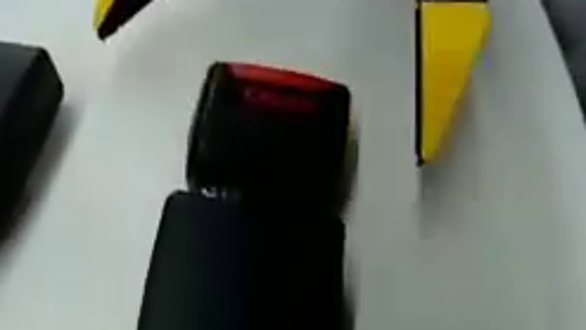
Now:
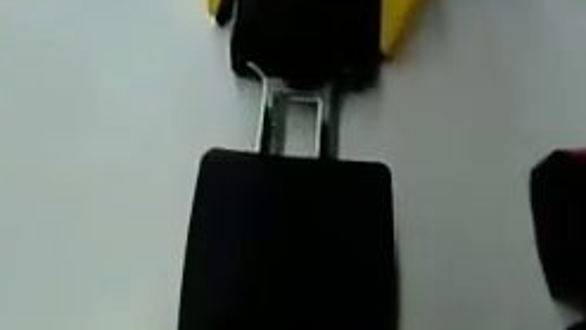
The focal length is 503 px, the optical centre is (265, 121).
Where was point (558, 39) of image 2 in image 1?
out of view
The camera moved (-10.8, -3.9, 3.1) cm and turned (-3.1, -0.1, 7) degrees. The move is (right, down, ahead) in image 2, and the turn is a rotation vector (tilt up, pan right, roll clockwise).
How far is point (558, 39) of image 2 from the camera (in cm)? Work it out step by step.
Same point in image 1: out of view, so can't triangulate
Depth by eye: about 20.0 cm
